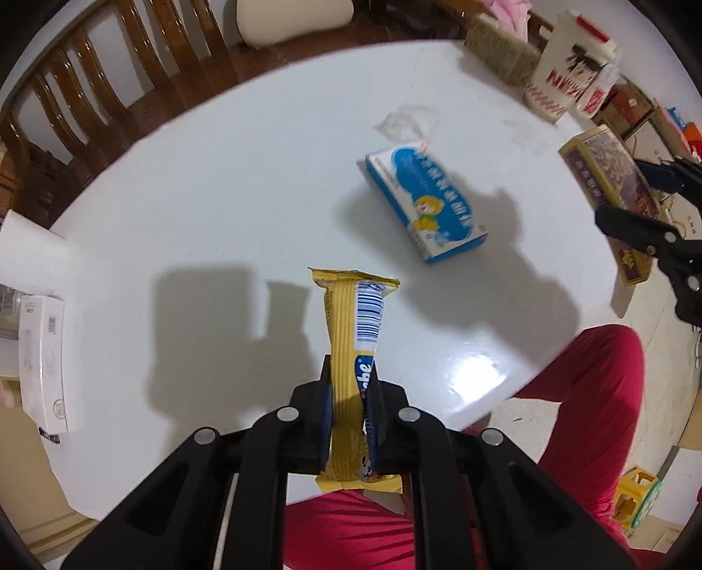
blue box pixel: (428, 211)
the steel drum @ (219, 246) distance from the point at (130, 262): No steel drum in this image.
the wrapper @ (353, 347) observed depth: 10 cm.
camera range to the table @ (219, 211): 23 cm.
